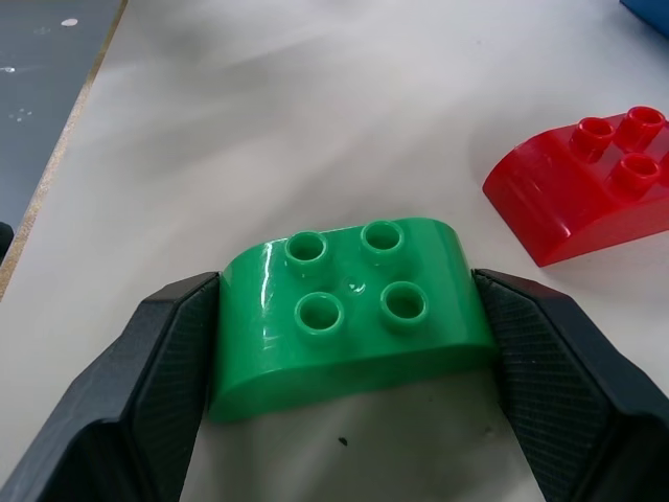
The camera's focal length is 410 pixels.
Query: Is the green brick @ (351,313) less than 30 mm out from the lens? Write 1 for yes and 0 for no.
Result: 0
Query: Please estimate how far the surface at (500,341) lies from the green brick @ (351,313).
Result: around 31 mm
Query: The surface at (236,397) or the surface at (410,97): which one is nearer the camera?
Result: the surface at (236,397)
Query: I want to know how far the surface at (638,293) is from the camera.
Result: around 103 mm
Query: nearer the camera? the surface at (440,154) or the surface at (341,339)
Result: the surface at (341,339)
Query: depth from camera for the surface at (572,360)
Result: around 62 mm
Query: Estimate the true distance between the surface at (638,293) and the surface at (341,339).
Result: around 80 mm
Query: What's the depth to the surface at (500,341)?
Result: around 84 mm
